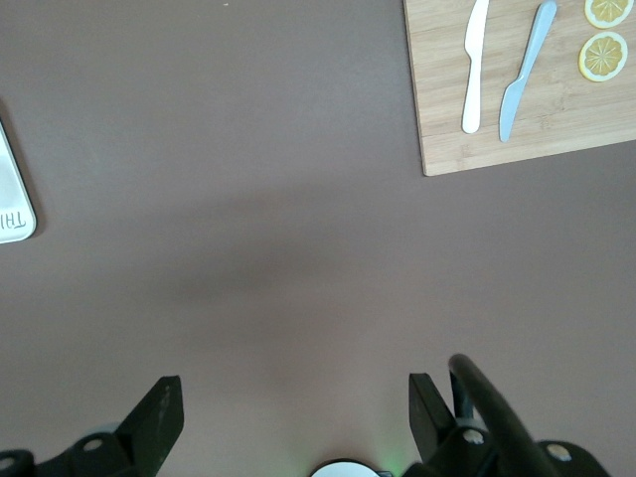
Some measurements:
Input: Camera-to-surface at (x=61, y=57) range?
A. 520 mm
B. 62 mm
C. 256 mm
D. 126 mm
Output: A
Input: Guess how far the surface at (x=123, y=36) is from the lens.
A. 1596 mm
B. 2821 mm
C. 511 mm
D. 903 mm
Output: C
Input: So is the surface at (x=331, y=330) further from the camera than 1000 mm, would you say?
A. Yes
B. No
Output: B
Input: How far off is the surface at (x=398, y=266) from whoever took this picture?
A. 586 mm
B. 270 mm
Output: A
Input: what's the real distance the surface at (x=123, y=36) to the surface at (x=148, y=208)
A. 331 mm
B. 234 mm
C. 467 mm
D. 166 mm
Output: B
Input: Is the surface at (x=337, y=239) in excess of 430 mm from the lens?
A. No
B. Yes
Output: B
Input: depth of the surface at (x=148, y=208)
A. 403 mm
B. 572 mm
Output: B
